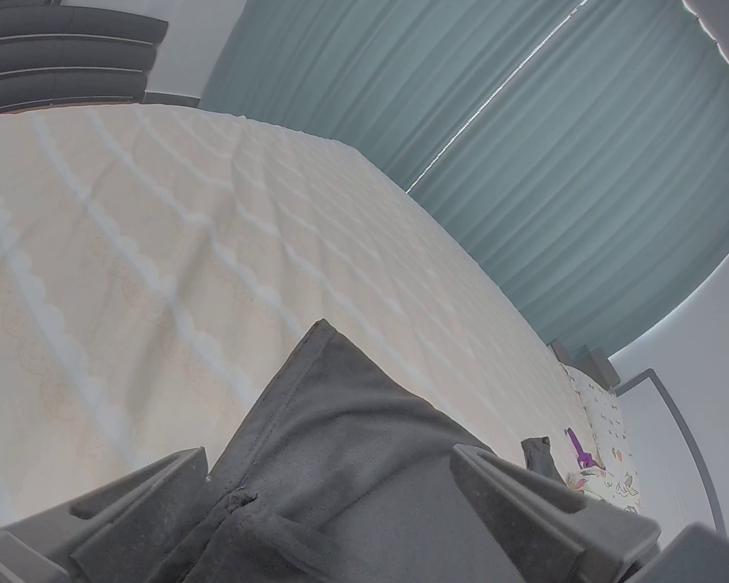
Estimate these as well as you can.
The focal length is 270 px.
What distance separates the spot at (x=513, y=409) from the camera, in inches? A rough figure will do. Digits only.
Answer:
17
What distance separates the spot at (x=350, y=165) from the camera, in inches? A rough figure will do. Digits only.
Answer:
33
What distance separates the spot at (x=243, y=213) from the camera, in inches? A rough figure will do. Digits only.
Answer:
11
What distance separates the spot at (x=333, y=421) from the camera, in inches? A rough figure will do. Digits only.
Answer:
7
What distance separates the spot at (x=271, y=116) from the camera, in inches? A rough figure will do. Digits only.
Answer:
60
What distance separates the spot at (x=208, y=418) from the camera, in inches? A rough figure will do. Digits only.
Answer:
5
